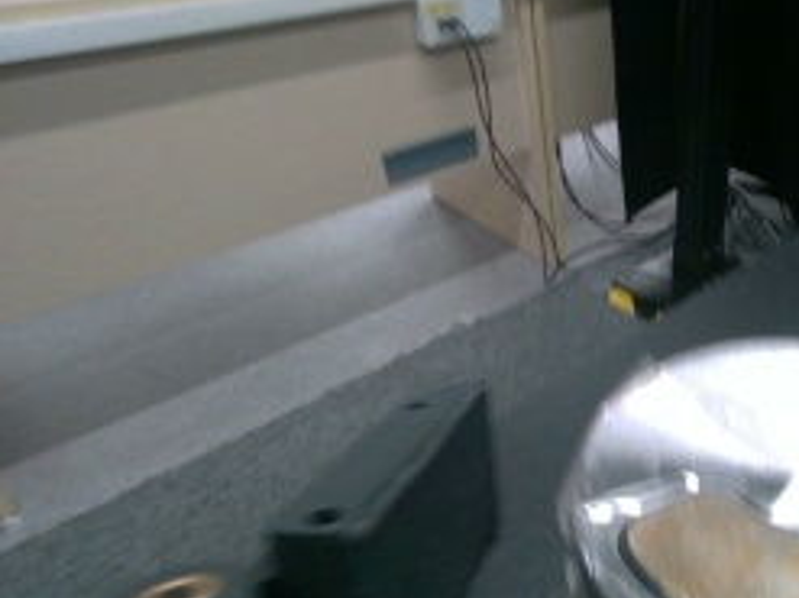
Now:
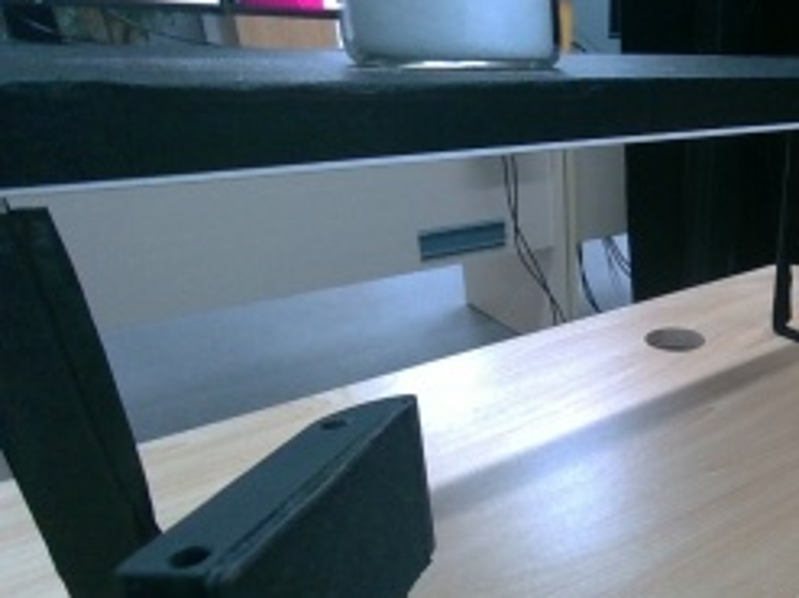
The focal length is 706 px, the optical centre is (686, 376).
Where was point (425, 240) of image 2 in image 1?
[390, 161]
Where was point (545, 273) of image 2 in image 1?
[521, 178]
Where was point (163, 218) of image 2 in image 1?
[90, 178]
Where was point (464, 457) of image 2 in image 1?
out of view
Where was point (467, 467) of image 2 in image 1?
out of view
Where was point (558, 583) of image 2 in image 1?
out of view
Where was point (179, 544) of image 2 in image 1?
on the gripper
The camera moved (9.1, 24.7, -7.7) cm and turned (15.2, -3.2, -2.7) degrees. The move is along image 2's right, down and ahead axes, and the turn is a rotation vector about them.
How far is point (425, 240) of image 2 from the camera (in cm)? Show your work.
Match in image 1: (390, 161)
Lens distortion: small
With the camera's turn undone = (390, 161) rotated by (-15.2, 3.2, 2.7) degrees = (453, 345)
Shift in y = 345 - 240 = 105 px
Pixels from centre = 345 - 376 = -31 px
Depth = (focal length * move down - pixels from centre * move ahead) / shift = (706 * 24.7 - (-31) * (-7.7)) / 105 = (17438.2 - 238.7) / 105 = 17199.5 / 105 = 163.8 cm
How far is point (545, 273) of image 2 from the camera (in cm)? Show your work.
Match in image 1: (521, 178)
Lens distortion: small
With the camera's turn undone = (521, 178) rotated by (-15.2, 3.2, 2.7) degrees = (572, 365)
Shift in y = 365 - 273 = 92 px
Pixels from centre = 365 - 376 = -11 px
Depth = (focal length * move down - pixels from centre * move ahead) / shift = (706 * 24.7 - (-11) * (-7.7)) / 92 = (17438.2 - 84.7) / 92 = 17353.5 / 92 = 188.6 cm
